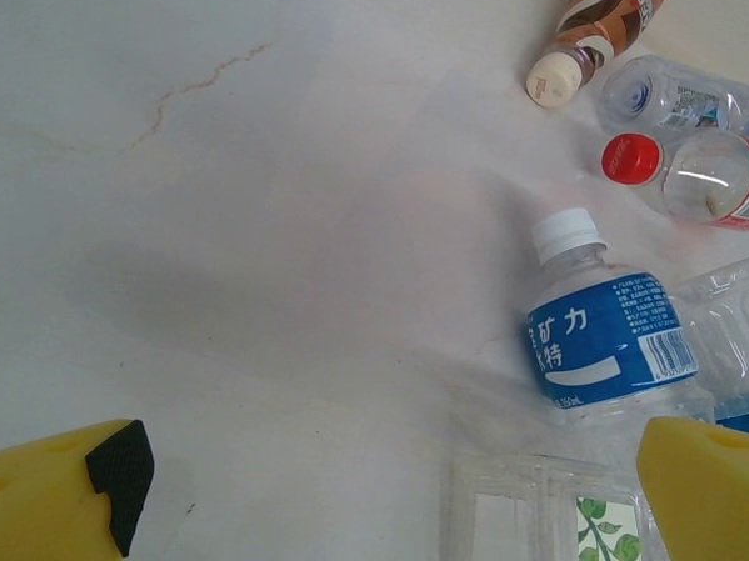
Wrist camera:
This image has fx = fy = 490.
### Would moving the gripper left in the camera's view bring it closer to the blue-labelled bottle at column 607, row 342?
no

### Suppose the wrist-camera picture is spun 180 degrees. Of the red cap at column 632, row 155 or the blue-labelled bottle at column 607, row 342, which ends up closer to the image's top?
the blue-labelled bottle

